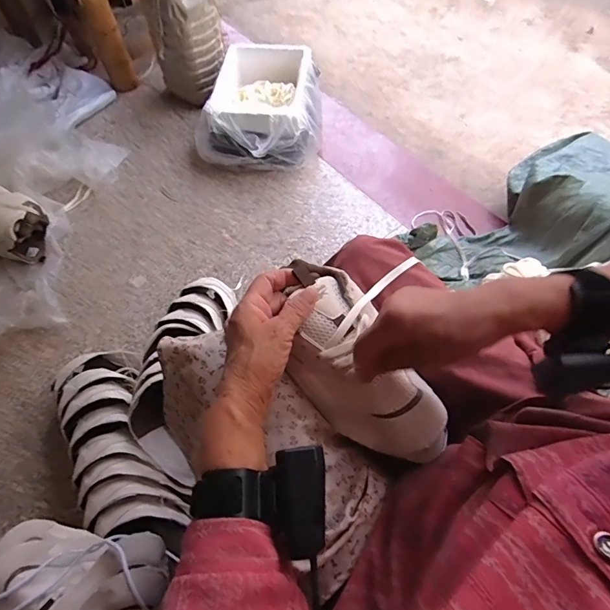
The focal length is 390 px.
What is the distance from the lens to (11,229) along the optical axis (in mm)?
931

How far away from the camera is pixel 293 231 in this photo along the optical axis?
1.025 meters

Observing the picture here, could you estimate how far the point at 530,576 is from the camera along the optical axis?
0.629ft

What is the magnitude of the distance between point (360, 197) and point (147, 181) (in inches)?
24.01

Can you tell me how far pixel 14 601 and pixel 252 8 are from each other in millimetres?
2068

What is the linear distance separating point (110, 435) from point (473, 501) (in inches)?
23.15

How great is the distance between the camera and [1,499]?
71.9cm

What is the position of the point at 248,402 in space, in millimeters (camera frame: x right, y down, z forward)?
(-44, 75, 304)

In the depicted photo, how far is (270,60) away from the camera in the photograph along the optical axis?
1215 millimetres

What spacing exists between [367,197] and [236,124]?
404mm

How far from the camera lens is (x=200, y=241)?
1018 millimetres

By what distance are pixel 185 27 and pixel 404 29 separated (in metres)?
1.149

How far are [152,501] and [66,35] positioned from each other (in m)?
1.631

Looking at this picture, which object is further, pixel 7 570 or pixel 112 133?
pixel 112 133

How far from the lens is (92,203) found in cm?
109.4

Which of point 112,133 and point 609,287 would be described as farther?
point 112,133

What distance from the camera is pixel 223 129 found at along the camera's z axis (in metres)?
1.049

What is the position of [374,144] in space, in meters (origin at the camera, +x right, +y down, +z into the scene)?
(0.211, -0.488, 1.197)

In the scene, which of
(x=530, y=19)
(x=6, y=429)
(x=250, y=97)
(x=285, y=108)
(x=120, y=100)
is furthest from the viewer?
(x=530, y=19)

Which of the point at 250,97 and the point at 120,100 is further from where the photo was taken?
the point at 120,100

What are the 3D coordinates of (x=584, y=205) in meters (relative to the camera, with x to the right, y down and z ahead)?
(0.542, -0.194, 0.761)

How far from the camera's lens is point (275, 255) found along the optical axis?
98.6 cm

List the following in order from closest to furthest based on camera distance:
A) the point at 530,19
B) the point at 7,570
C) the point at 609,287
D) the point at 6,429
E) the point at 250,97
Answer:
1. the point at 609,287
2. the point at 7,570
3. the point at 6,429
4. the point at 250,97
5. the point at 530,19
